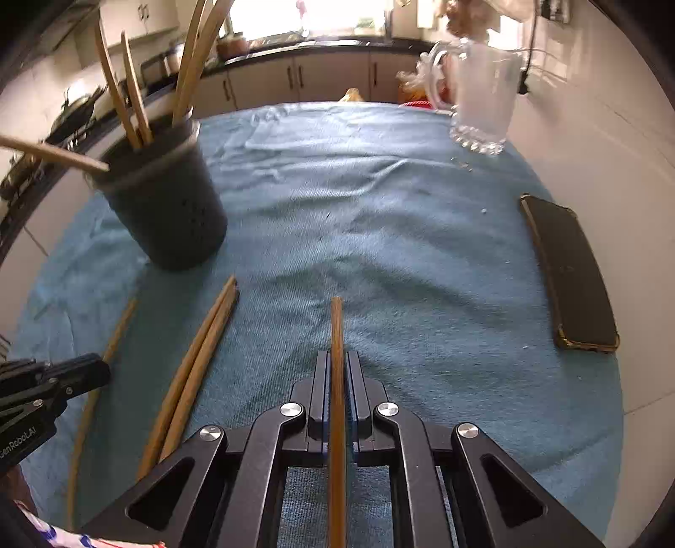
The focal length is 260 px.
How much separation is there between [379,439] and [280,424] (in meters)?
0.031

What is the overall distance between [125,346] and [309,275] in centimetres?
14.5

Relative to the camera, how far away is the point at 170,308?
155mm

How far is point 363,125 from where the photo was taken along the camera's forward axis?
0.948 ft

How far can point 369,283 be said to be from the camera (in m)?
0.156

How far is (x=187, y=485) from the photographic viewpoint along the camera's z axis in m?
0.043

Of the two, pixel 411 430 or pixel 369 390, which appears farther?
pixel 369 390

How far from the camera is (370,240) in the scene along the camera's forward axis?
17.5 cm

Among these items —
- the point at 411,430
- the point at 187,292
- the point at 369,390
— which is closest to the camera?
the point at 411,430

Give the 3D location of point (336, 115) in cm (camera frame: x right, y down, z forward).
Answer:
(0.5, -25.8, 31.7)

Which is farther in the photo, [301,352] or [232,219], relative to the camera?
[232,219]

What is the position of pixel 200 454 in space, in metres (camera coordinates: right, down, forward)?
(-0.036, 0.045, 0.054)

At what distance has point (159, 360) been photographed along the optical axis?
0.134 metres

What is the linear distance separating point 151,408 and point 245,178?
0.219m

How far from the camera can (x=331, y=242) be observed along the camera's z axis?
176mm

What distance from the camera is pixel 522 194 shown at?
20.5cm

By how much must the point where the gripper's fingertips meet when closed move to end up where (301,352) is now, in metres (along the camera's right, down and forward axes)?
(-0.018, -0.004, 0.007)

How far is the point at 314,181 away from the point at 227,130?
23.6 cm

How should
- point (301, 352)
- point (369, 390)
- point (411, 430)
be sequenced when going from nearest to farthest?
1. point (411, 430)
2. point (369, 390)
3. point (301, 352)

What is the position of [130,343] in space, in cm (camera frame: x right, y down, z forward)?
(-14.4, 3.7, 14.0)

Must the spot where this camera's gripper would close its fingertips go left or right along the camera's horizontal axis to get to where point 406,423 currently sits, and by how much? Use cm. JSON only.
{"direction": "right", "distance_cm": 2.2}

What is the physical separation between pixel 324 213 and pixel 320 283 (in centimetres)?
6.6

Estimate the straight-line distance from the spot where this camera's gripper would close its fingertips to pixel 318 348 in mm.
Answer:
13

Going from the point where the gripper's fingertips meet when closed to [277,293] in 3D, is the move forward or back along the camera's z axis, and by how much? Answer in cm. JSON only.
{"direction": "forward", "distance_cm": 2.7}

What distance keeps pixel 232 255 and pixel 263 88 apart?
53.22 inches

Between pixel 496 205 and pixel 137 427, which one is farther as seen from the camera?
pixel 496 205

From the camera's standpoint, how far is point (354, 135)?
27.2 cm
